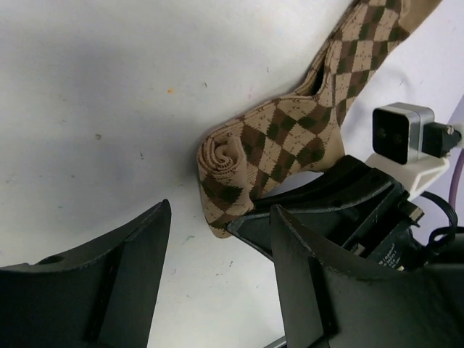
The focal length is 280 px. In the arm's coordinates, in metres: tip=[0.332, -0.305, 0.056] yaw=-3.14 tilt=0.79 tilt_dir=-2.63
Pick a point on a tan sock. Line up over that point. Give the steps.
Tan sock: at (287, 137)
Spot straight below the gripper: (176, 177)
Offset right in the image ≈ 0.088 m
Offset up in the image ≈ 0.009 m
Image right, in the arm's axes = (cos(yaw), sin(yaw)) = (cos(-3.14), sin(-3.14)) = (-1.000, -0.002)
Image up, in the arm's axes = (-sin(yaw), cos(yaw)) = (0.002, -1.000)
Move = offset right × image right + offset up × image up = 0.088 × (-1.000, -0.002) + 0.009 × (0.002, -1.000) = (-0.088, -0.009) m
Goal = tip + move = (0.332, -0.305) + (-0.088, -0.009) = (0.244, -0.314) m
Length of the move = √((-0.088)² + (-0.009)²) = 0.088 m
Lined up already (within 0.02 m)? 0.088 ≥ 0.02, so no
